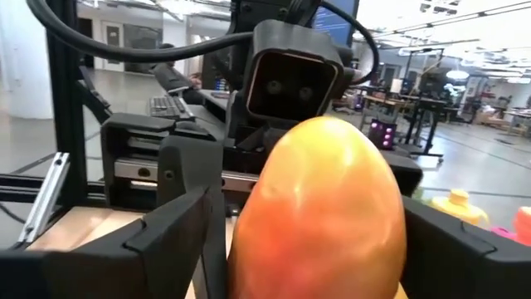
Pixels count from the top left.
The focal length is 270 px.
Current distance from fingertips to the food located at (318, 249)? roughly 41 millimeters
